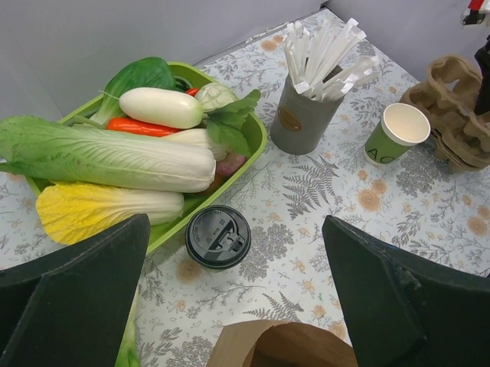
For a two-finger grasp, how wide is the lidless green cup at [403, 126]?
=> 77 millimeters.
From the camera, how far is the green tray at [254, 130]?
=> 544 millimeters.
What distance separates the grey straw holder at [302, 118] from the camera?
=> 518 millimeters.
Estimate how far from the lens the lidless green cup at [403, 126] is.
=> 536 millimeters.
